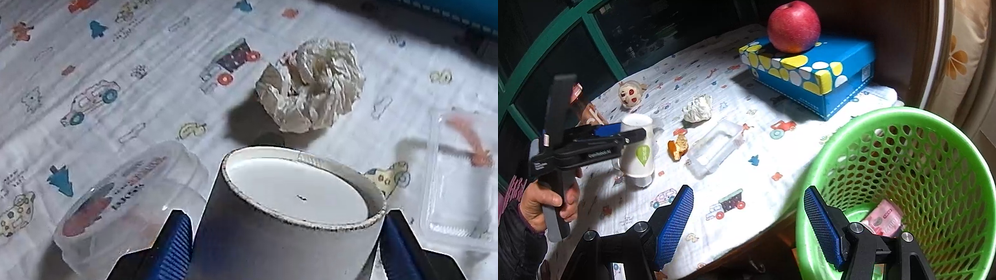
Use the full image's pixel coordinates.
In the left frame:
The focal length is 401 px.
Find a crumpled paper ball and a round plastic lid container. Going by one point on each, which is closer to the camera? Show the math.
Crumpled paper ball: pixel (313, 85), depth ≈ 23.7 cm
Round plastic lid container: pixel (122, 208), depth ≈ 16.7 cm
Depths: 16.7 < 23.7
Answer: round plastic lid container
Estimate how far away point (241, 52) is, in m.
0.31
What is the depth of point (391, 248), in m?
0.11
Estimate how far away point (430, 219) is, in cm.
21.9
